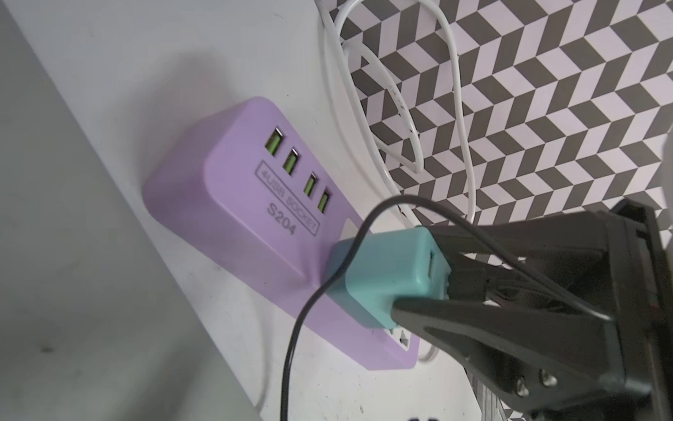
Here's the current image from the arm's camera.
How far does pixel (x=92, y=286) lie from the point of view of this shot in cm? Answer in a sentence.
The depth is 10.4 cm.

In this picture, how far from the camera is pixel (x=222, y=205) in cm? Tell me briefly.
12.0 cm, roughly.

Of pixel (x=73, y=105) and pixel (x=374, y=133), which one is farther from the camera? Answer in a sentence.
I'd go with pixel (x=374, y=133).

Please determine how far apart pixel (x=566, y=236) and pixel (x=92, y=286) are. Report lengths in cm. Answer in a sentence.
It's about 16.2 cm.

